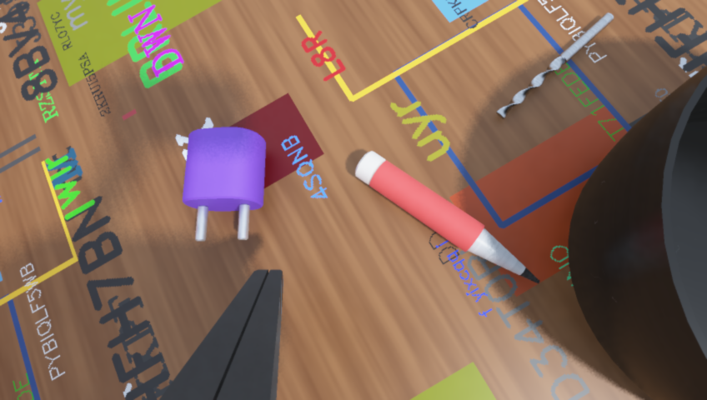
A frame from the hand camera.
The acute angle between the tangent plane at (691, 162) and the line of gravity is 90 degrees.
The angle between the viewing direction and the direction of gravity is 15 degrees.
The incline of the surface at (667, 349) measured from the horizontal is 88 degrees.
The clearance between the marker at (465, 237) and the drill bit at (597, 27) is 5 cm.
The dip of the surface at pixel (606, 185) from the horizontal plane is 85 degrees.
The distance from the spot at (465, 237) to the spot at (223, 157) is 10 cm.
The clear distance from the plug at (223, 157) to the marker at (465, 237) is 4 cm.
